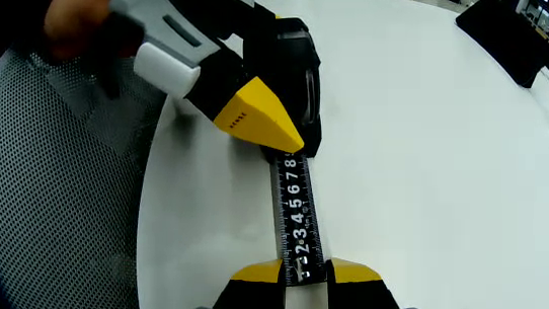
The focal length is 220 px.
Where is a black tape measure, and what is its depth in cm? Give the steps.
Location: (297, 227)
Edges: (275, 222), (315, 215)
Apparent size = √((315 - 275)² + (222 - 215)²) = 41 px
Actual size ≈ 2.5 cm
Depth = focal length × actual size / apparent size = 220 × 2.5 / 41 = 13.4 cm
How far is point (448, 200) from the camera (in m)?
0.140
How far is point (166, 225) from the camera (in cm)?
13.7
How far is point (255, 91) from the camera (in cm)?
10.0
